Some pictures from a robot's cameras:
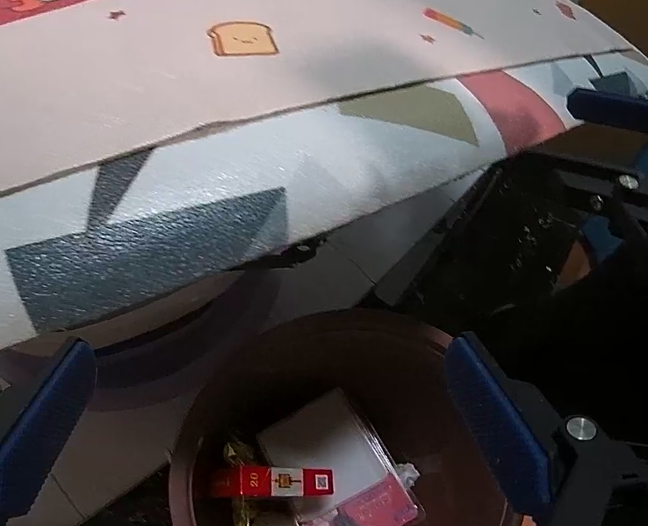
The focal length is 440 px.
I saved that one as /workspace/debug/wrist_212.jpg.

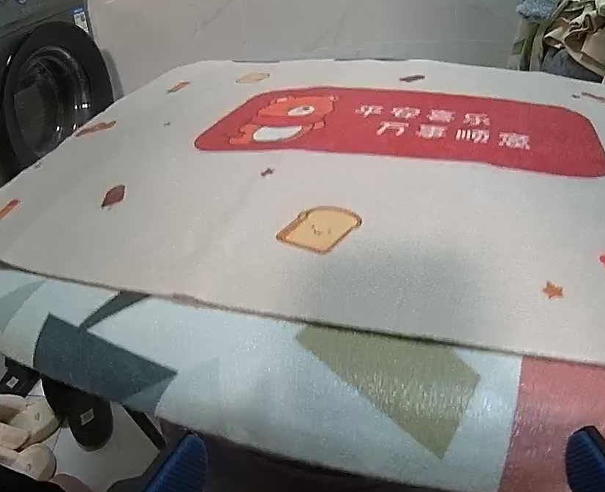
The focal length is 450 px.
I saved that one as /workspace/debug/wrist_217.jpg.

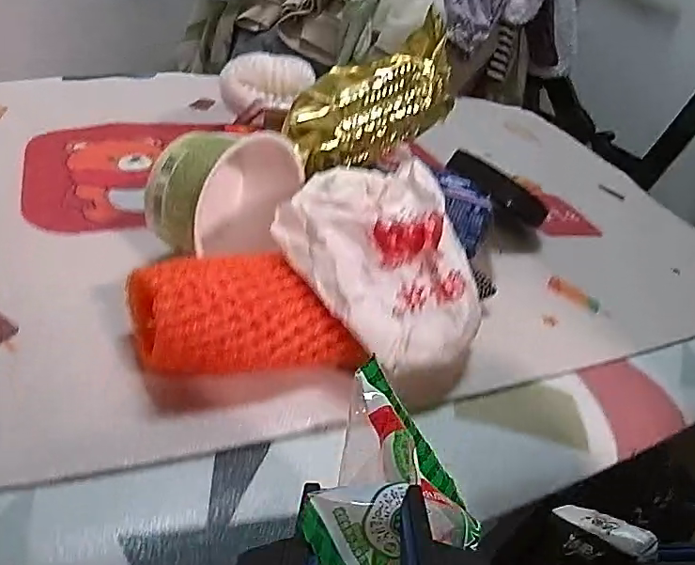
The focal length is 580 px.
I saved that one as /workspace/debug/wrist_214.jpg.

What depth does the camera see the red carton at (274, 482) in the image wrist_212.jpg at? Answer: 30.7 centimeters
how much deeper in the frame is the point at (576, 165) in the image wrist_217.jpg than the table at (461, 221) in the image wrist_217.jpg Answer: 4.4 centimeters
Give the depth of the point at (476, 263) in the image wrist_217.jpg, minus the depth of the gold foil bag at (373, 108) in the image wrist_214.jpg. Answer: -11.7 centimeters
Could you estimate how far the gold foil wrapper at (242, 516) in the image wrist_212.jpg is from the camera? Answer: 36.3 centimeters
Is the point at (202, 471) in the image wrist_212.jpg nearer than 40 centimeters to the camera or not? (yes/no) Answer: yes
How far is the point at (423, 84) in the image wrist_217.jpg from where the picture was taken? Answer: 49.8 centimeters
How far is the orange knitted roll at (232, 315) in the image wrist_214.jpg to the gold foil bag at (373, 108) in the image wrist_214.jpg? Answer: 16.8 centimeters
